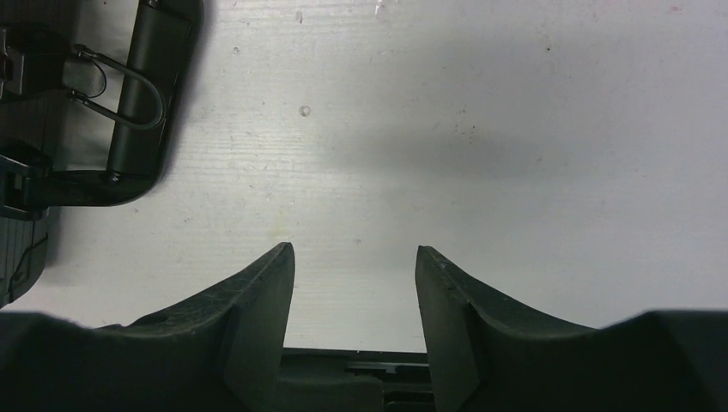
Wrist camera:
**whether the point at 659,143 is farther from the viewer than the point at 542,299**
nope

**whether the point at 59,75 is farther from the viewer than the point at 439,246**
nope

**How far are the point at 715,233 and the point at 659,143 from each other?**
7.6 cm

